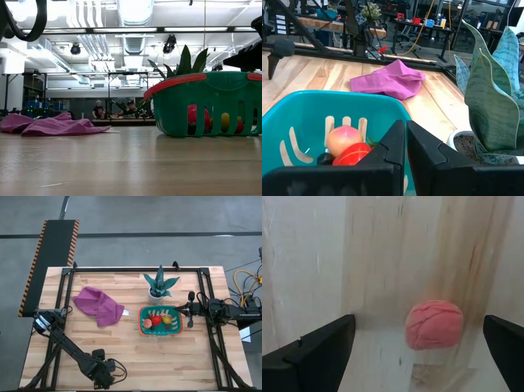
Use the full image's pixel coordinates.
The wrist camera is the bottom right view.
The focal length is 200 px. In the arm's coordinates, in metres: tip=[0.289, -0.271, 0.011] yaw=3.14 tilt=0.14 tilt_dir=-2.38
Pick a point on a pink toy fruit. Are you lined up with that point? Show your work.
Pink toy fruit: at (434, 325)
Where the gripper would land: (417, 317)
Gap right in the picture ≈ 0.010 m
Gap up in the picture ≈ -0.005 m
Picture right, in the arm's axes = (cos(yaw), sin(yaw)) = (cos(3.14), sin(3.14)) = (-1.000, 0.002)
Picture up, in the arm's axes = (-sin(yaw), cos(yaw)) = (-0.002, -1.000)
Move = gap right × picture right + gap up × picture up = 0.010 × (-1.000, 0.002) + (-0.005) × (-0.002, -1.000) = (-0.010, 0.005) m
New position = tip + move = (0.289, -0.271) + (-0.010, 0.005) = (0.279, -0.266) m
Length of the move = √((-0.010)² + 0.005²) = 0.011 m
Lined up (within 0.02 m)? 0.011 < 0.02, so yes
